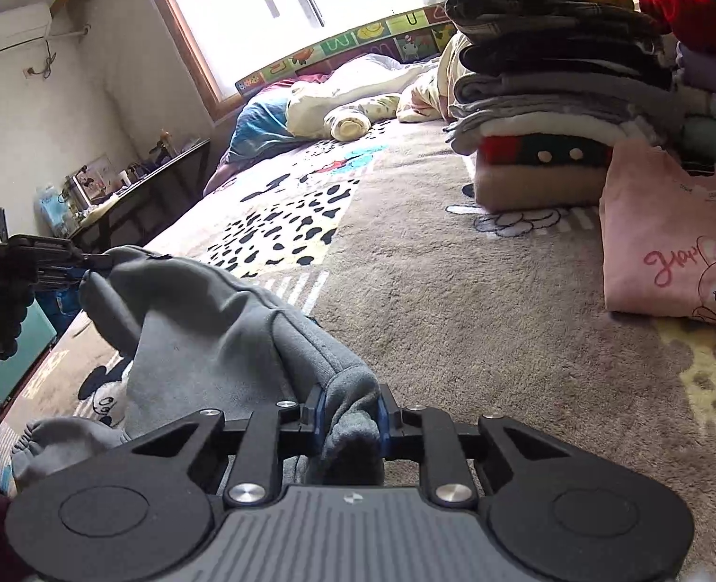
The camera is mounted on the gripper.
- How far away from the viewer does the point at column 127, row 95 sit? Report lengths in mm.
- From the lens, the point at column 127, row 95 is about 1718 millimeters away.
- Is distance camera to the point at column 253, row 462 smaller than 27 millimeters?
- no
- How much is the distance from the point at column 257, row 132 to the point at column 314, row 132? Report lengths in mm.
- Going straight from the point at column 257, row 132 to the point at column 314, row 132 covers 302 millimeters.
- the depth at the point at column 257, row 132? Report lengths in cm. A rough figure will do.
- Relative to the camera, the point at column 257, row 132 sits at a depth of 131 centimeters.
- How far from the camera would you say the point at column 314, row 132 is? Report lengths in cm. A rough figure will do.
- Seen from the camera, the point at column 314, row 132 lies at a depth of 118 centimeters.
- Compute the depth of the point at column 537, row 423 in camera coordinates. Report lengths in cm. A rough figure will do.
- The range from the camera to the point at column 537, row 423 is 16 centimeters.
